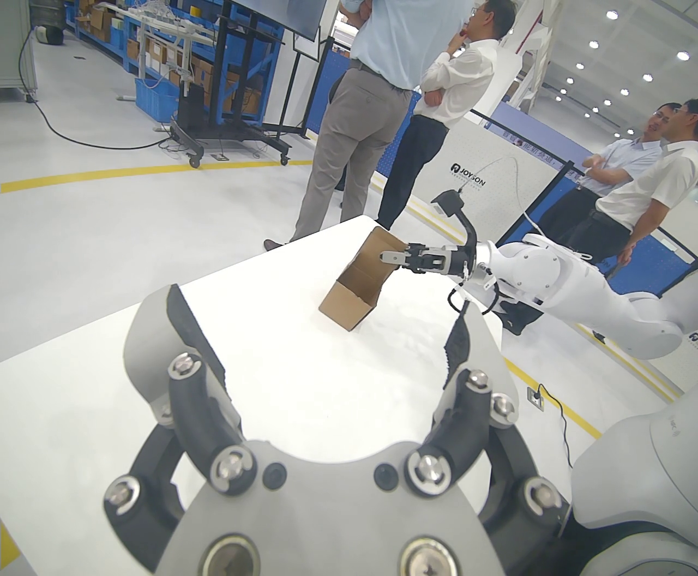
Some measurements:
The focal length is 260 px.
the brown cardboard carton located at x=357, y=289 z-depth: 51.9 centimetres
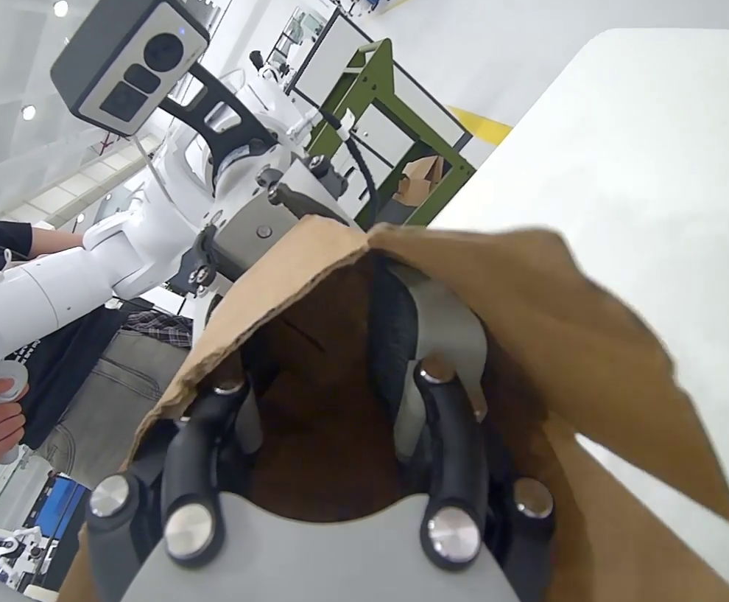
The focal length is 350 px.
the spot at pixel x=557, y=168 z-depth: 38.2 centimetres
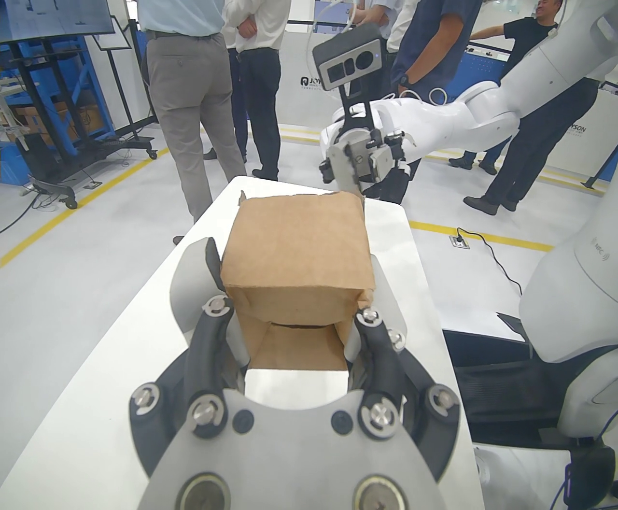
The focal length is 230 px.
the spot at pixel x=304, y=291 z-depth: 9.5 centimetres
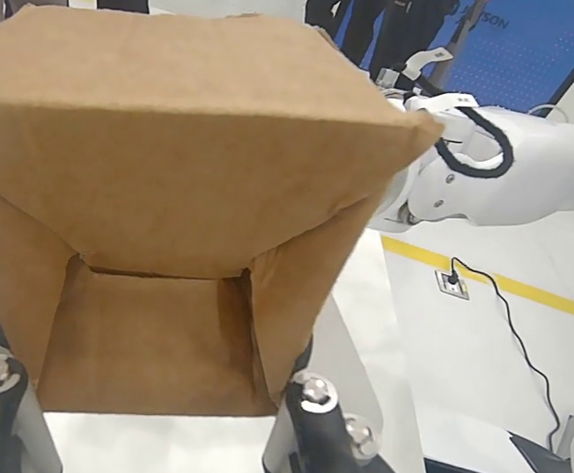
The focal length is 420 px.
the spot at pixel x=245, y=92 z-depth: 7.1 centimetres
